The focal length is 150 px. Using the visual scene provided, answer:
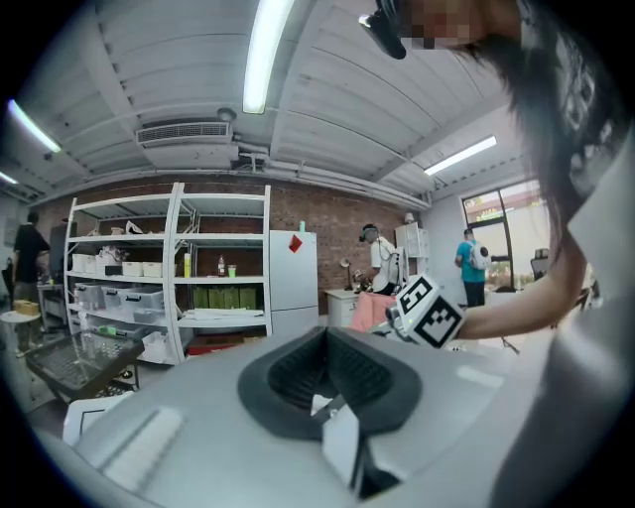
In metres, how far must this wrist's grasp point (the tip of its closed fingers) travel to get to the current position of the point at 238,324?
1.581

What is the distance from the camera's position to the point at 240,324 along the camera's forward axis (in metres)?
1.302

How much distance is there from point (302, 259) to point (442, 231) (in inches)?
144.54

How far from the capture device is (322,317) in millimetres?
2321

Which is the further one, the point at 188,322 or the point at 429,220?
the point at 429,220

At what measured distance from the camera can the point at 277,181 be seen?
2.258 meters

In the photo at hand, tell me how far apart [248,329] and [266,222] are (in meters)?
1.393

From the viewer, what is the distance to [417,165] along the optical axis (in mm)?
2268

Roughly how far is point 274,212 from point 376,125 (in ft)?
6.294

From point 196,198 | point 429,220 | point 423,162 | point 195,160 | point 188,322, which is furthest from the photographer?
point 429,220

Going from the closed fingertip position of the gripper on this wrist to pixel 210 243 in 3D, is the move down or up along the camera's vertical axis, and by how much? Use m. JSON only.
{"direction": "up", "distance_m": 0.175}

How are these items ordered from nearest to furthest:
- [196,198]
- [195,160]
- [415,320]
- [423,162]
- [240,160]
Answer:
[415,320]
[196,198]
[195,160]
[240,160]
[423,162]

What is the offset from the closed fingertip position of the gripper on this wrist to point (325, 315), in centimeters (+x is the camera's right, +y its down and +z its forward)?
(9.0, 95.6, 223.8)

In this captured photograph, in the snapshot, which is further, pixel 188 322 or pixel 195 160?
pixel 195 160

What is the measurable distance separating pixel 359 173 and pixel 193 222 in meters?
2.967

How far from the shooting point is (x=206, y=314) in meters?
1.281

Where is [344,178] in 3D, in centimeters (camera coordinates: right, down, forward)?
(39.9, -121.6, 223.8)

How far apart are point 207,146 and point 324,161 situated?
179.8 centimetres

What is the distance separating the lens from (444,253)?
3108 mm

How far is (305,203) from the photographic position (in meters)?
2.401

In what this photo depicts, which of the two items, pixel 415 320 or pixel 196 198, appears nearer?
pixel 415 320

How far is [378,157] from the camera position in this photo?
2.222 m

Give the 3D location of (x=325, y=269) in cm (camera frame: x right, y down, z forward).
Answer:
(9.9, 26.0, 243.9)

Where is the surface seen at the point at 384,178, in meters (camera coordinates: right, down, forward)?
(1.222, -1.434, 2.533)

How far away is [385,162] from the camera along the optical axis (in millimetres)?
2341

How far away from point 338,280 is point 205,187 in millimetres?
2598

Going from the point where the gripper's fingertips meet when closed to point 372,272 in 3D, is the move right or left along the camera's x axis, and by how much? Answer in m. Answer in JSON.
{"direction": "right", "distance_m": 1.021}
